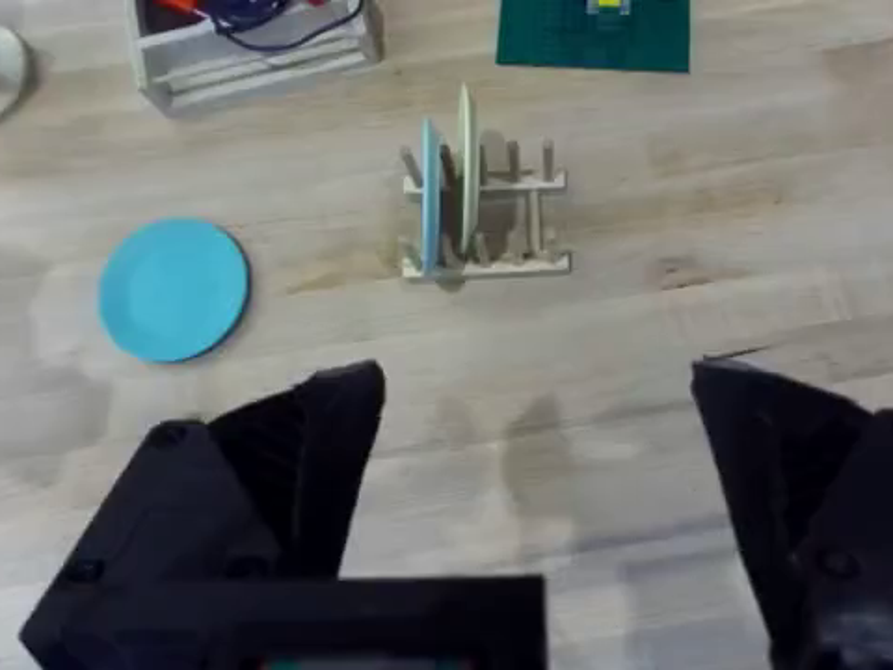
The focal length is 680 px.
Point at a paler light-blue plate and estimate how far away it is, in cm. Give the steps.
Position in the image: (175, 272)
Edges: (99, 290), (246, 290)
Size in the image = 246 - 99 = 147 px
True size ≈ 11.5 cm
Distance = focal length × true size / size in the image = 680 × 11.5 / 147 = 53.2 cm
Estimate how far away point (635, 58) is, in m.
0.566
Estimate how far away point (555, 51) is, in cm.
56.8
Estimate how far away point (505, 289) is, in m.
0.526
